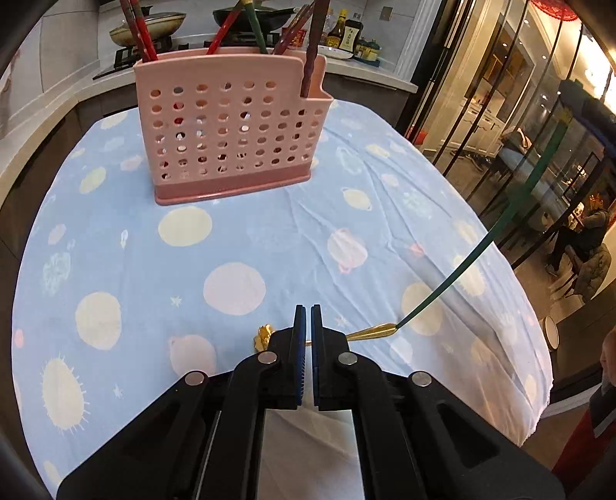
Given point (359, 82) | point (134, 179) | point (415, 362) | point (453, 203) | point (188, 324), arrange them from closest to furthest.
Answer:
1. point (188, 324)
2. point (415, 362)
3. point (134, 179)
4. point (453, 203)
5. point (359, 82)

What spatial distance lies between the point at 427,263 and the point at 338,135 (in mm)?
262

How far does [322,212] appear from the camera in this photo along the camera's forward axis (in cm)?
25.0

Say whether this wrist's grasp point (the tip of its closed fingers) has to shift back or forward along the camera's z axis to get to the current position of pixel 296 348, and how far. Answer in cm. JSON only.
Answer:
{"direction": "back", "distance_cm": 4.3}

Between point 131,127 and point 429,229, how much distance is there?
1.618 feet

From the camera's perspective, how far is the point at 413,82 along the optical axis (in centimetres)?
83.5

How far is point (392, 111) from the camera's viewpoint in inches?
36.22

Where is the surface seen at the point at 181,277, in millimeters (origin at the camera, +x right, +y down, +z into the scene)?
(-103, 22, 171)

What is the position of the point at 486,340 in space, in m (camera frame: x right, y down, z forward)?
(0.200, 0.102, 0.197)

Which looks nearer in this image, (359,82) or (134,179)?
(134,179)

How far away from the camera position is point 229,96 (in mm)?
153

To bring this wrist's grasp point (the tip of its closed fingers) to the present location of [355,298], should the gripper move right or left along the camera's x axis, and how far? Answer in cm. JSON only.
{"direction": "right", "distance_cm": 4.1}

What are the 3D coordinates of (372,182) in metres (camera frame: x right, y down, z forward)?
(0.087, -0.092, 0.308)

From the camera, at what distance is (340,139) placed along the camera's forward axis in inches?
14.46

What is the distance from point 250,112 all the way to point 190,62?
7.2 cm

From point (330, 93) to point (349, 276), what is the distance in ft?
2.683

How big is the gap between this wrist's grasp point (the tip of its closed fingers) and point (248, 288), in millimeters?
69

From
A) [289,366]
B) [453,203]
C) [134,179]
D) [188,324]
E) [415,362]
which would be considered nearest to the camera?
[289,366]

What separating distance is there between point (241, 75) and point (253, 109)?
3.5 cm

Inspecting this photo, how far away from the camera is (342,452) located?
0.119 m

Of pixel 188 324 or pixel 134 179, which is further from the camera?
pixel 134 179

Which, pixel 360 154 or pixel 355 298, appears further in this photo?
pixel 360 154

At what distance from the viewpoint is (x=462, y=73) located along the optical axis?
1.336m

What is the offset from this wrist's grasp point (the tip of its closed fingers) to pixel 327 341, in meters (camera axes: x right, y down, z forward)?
(0.008, 0.003, -0.038)

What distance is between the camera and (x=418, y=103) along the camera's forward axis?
89.2cm

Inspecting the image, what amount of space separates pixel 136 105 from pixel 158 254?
67.3cm

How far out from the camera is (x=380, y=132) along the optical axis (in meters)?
0.440
